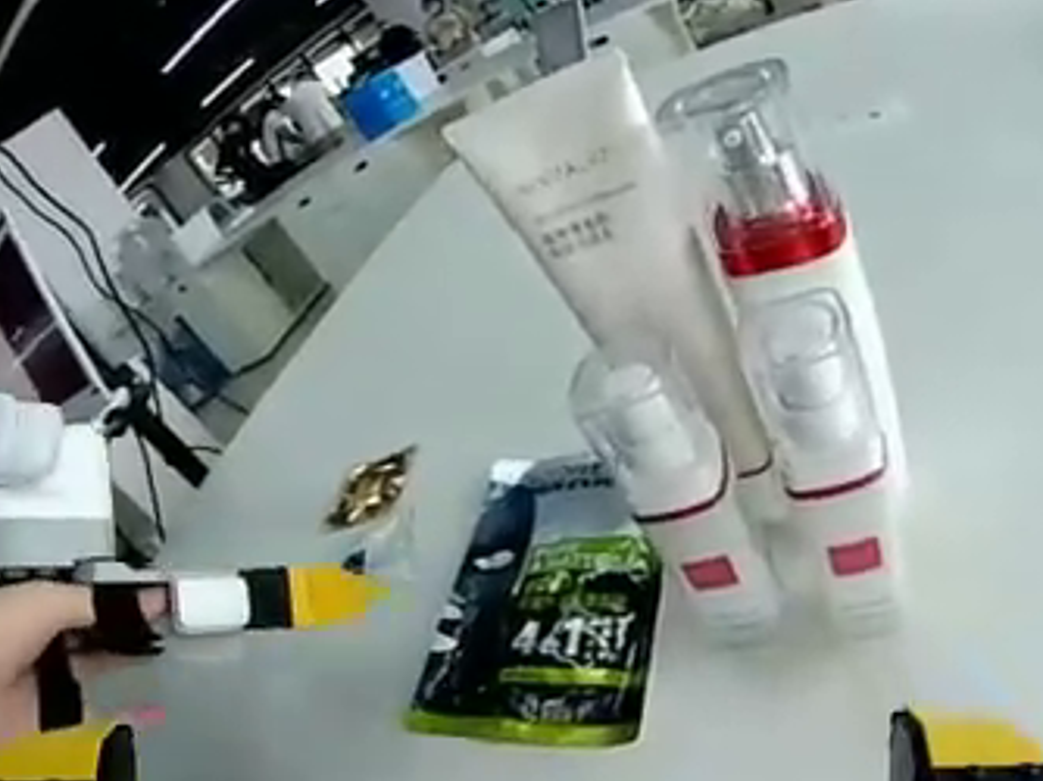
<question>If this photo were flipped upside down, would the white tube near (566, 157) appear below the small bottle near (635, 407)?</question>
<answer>yes</answer>
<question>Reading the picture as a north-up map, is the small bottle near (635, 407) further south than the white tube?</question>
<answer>yes</answer>
